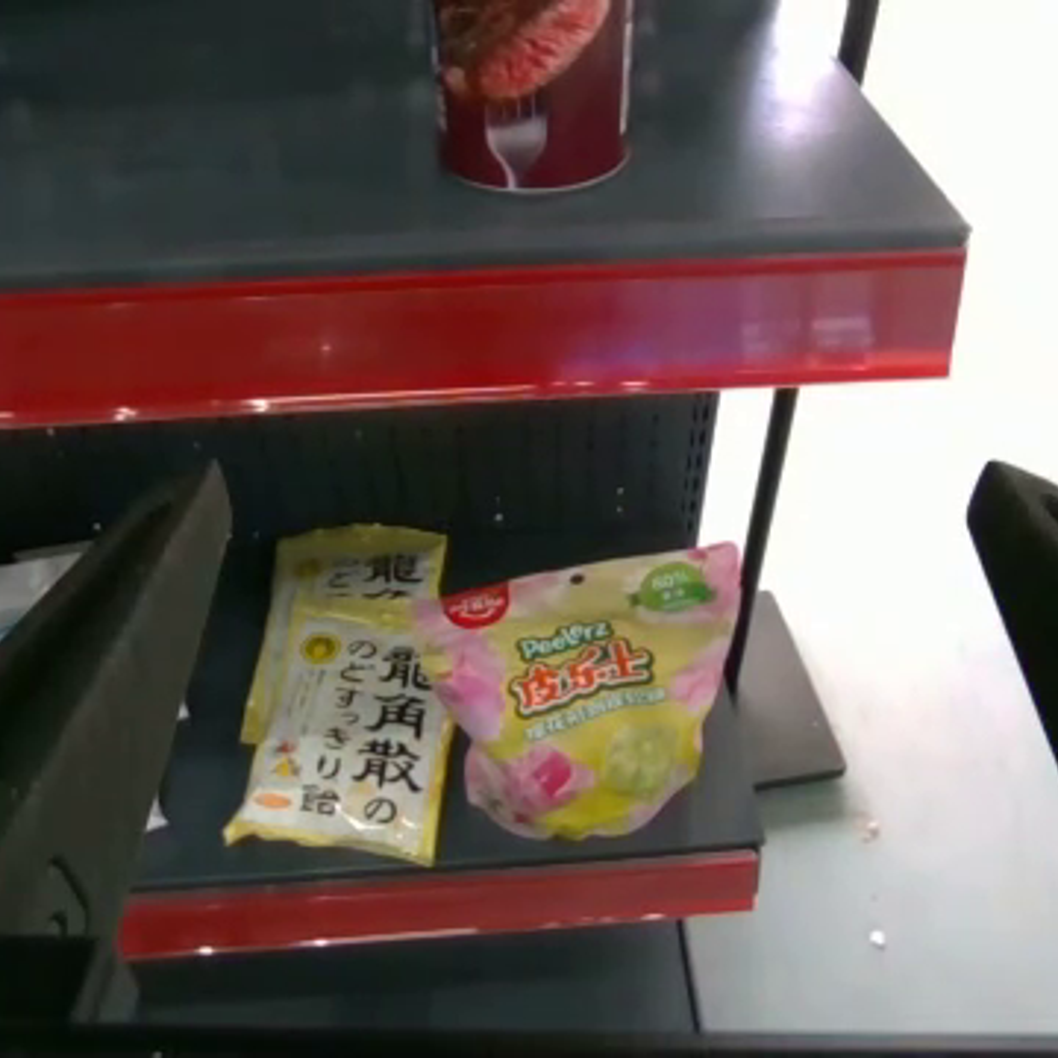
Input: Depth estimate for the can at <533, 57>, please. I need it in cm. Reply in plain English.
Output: The distance between the lens and the can at <533, 57> is 29.2 cm.
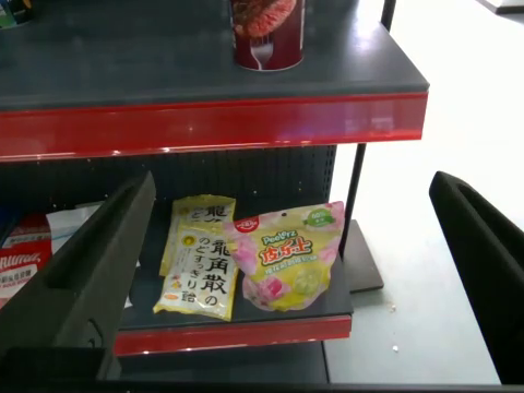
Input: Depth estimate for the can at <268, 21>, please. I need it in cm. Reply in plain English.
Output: The distance between the lens and the can at <268, 21> is 29.3 cm.
